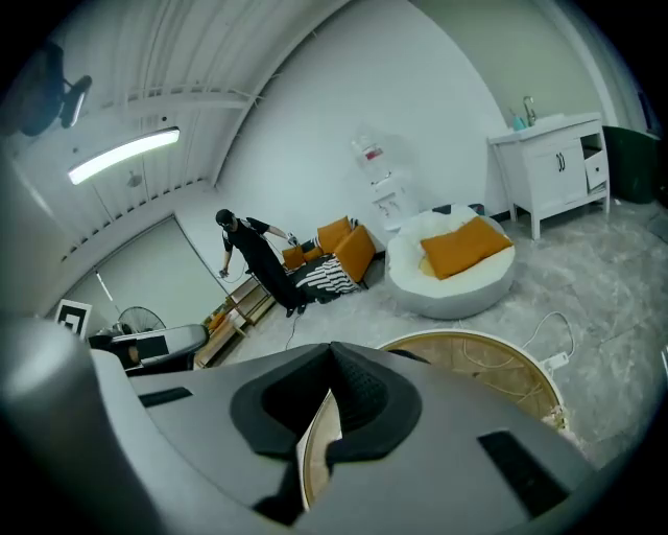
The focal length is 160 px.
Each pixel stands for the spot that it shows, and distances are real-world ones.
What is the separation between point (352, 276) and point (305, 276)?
65.5 cm

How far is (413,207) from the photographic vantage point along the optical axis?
4.100 ft

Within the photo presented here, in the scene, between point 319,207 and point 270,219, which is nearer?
point 319,207

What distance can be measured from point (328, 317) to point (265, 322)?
129.4cm

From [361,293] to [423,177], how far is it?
1269mm

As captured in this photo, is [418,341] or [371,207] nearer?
[418,341]

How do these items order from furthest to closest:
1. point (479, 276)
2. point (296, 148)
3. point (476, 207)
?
1. point (296, 148)
2. point (476, 207)
3. point (479, 276)

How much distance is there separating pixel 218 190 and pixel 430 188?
3493mm

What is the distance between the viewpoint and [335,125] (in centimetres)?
130.1

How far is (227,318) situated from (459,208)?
10.047 ft

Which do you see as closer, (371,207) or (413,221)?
(413,221)

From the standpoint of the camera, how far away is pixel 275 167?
1.853m

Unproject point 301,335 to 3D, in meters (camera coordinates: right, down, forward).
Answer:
(-0.319, 0.735, 1.499)

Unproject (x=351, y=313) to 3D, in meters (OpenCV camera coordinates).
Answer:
(0.166, 0.458, 1.382)

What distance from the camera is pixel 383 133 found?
1.177 m

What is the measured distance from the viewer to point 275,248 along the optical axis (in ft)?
8.850

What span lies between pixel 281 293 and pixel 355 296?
97.6 cm

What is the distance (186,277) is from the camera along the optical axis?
2112 millimetres

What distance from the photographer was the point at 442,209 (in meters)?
1.093

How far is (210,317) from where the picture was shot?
89.48 inches

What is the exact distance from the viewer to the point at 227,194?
255.5 centimetres

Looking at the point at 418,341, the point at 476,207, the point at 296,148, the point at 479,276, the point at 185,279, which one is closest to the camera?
the point at 418,341

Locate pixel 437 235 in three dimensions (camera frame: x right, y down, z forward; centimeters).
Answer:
(80.2, -21.0, 106.9)
